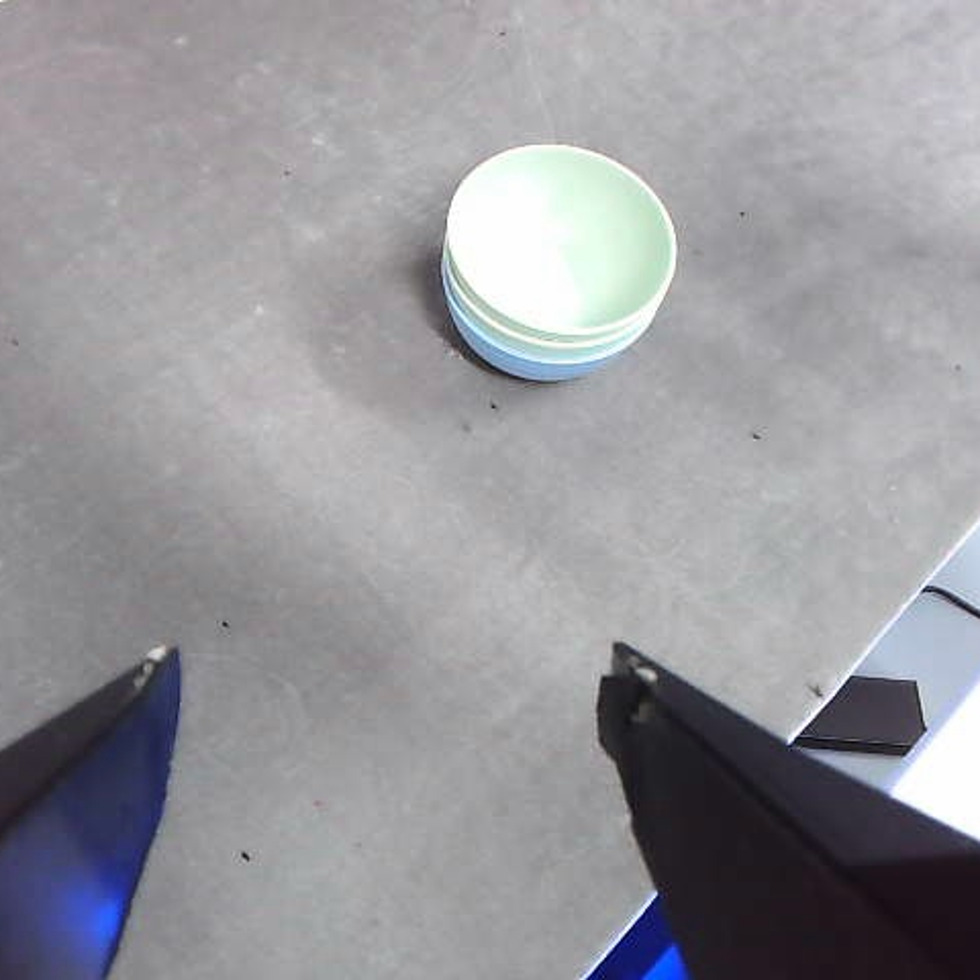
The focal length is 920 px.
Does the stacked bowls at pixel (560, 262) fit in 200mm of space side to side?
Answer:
yes
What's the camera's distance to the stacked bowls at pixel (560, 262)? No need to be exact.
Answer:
about 64cm
